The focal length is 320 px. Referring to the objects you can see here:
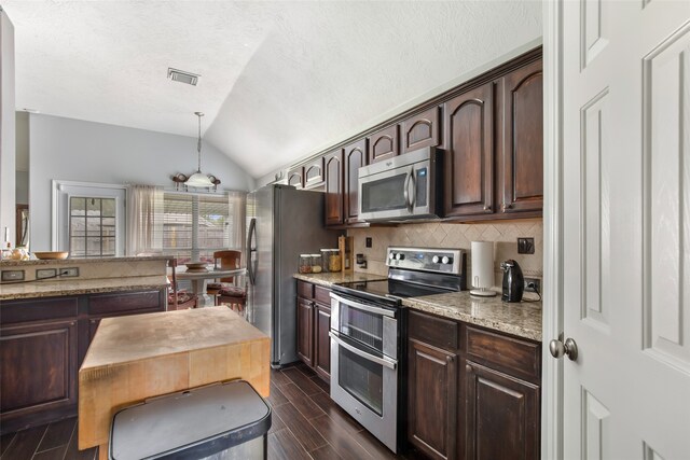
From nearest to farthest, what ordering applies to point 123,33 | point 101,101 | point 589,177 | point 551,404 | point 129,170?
1. point 589,177
2. point 551,404
3. point 123,33
4. point 101,101
5. point 129,170

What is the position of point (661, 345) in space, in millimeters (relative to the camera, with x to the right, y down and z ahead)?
(597, 218, 611)

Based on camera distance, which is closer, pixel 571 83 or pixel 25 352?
pixel 571 83

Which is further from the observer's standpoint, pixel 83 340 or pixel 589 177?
pixel 83 340

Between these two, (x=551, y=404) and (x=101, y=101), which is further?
(x=101, y=101)

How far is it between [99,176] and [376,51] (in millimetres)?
4648

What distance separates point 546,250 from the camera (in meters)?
1.08

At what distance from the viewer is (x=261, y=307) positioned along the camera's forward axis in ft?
11.0

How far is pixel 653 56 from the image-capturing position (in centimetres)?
64

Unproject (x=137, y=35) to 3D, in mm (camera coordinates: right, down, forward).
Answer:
(-1724, -1621, 2691)

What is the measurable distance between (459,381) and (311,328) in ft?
5.24

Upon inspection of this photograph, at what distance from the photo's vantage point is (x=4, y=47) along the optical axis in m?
2.31

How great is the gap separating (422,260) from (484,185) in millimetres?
835

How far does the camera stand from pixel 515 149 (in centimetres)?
164

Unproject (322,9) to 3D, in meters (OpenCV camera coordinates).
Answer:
(-0.14, -1.45, 2.12)

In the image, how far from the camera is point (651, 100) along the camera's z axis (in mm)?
646

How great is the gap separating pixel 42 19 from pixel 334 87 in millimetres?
2348

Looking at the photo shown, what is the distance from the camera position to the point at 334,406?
2.40 metres

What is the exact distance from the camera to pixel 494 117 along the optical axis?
1.75 m

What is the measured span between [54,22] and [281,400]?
11.5 ft

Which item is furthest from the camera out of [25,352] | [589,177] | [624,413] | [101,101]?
[101,101]

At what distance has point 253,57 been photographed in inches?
116

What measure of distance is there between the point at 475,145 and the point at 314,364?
220cm
